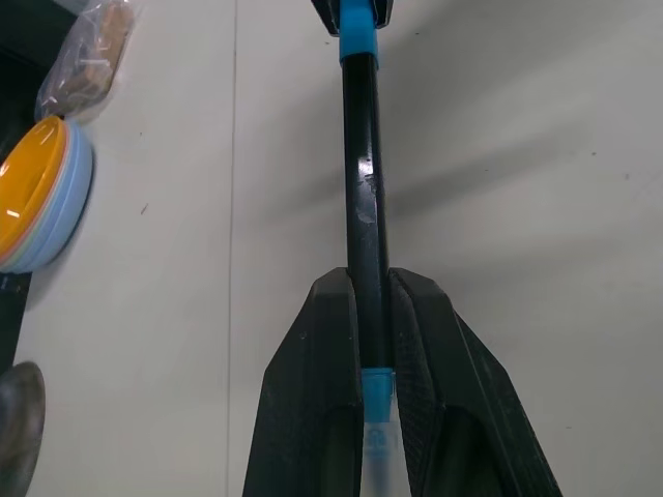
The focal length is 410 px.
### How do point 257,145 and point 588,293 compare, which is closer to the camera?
Point 588,293 sits closer.

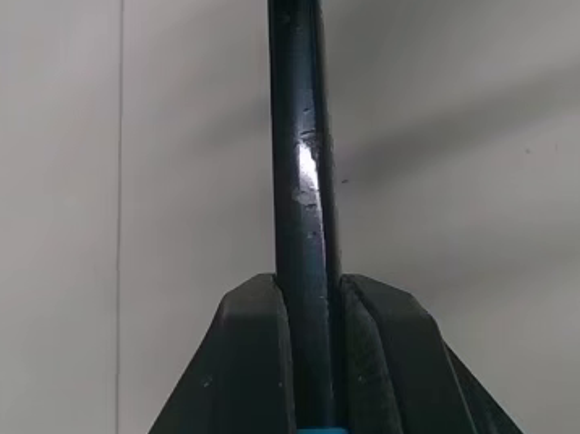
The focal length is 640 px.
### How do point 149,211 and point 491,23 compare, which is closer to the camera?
Point 491,23 sits closer.

